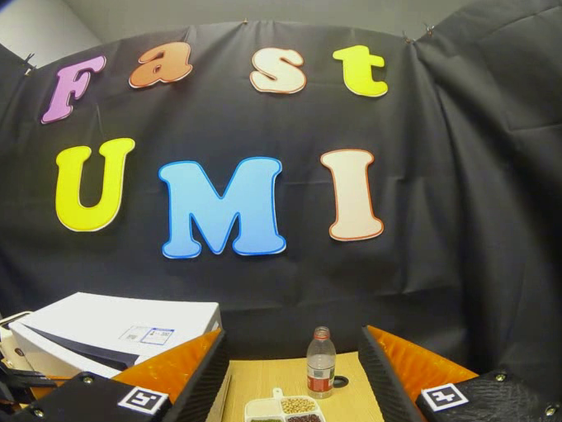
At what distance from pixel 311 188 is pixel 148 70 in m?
0.756

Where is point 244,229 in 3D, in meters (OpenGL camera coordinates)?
(-0.103, -0.058, -0.741)

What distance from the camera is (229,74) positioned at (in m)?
0.768

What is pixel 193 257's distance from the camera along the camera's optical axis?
0.716m

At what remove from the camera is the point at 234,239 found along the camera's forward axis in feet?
2.415

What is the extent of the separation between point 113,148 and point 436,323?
1249 mm

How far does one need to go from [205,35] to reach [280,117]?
1.730 ft

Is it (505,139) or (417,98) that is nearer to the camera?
(505,139)

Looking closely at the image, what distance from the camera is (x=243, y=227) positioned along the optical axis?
2.430ft

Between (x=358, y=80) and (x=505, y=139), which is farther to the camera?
(x=358, y=80)

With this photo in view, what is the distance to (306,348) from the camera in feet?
2.324

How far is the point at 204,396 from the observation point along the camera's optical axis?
0.283 feet

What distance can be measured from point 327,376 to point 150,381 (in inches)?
20.31

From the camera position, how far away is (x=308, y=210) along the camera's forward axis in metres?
0.763

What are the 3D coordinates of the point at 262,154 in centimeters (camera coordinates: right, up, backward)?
(-5.4, 18.7, -76.2)

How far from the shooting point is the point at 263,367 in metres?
0.626
